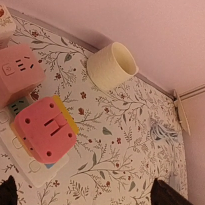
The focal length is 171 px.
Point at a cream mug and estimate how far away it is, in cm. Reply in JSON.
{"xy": [112, 67], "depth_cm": 35.9}
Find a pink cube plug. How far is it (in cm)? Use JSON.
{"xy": [45, 129], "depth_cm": 17.4}
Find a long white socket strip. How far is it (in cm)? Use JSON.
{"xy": [37, 169], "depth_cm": 23.0}
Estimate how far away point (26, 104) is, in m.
0.252
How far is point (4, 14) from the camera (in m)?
0.202
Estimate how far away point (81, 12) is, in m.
0.360
